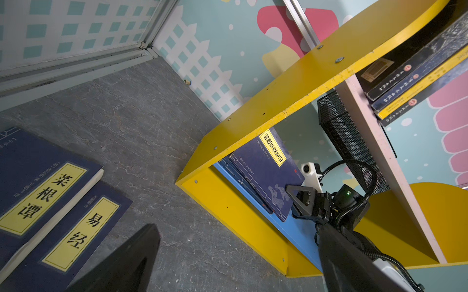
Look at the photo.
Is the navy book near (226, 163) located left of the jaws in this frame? yes
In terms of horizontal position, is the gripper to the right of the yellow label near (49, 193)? yes
